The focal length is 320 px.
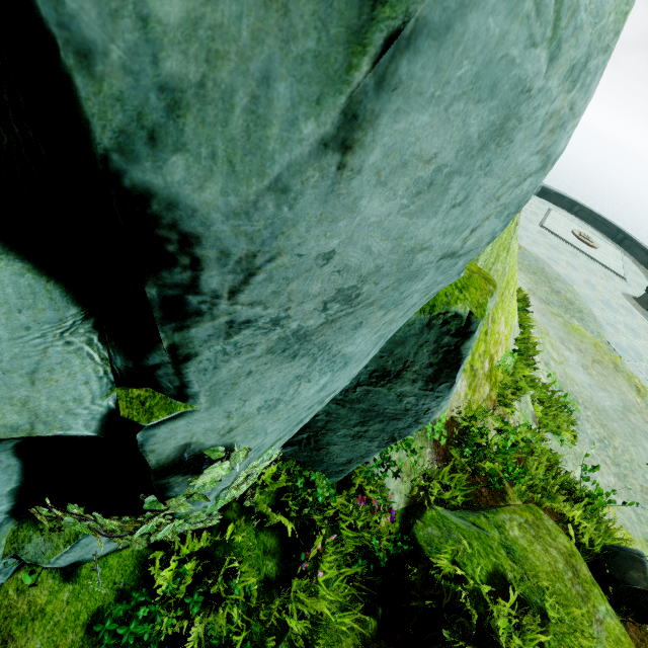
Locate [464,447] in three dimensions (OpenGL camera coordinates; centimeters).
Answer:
(221, -194, -510)

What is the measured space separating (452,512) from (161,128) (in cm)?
529

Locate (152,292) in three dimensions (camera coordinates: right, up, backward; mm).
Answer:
(-541, 100, -1021)

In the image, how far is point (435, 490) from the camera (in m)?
4.52

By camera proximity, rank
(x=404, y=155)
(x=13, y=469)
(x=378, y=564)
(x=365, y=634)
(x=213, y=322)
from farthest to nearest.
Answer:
(x=378, y=564) > (x=365, y=634) > (x=13, y=469) > (x=213, y=322) > (x=404, y=155)

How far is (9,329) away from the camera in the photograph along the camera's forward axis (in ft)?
3.46

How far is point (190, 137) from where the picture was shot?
0.73 meters

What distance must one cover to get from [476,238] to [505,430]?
443 centimetres

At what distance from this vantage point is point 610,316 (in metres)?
14.6

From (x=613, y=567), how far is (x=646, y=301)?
18.8 m

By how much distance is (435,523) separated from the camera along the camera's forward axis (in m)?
4.19

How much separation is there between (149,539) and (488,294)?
323 centimetres

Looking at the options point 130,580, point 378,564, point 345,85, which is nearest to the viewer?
point 345,85

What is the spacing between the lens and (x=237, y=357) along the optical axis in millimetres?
1369

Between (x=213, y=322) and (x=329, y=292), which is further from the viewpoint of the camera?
(x=329, y=292)

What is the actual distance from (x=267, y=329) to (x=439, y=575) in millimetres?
3786

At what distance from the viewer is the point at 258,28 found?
66 centimetres

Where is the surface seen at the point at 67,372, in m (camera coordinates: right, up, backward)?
(-0.97, -0.18, -1.22)

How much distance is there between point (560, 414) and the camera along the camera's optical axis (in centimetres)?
739

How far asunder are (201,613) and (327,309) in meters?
3.03

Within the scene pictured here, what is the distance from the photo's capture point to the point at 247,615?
2932 millimetres

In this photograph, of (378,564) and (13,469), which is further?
(378,564)

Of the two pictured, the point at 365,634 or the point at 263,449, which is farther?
the point at 365,634
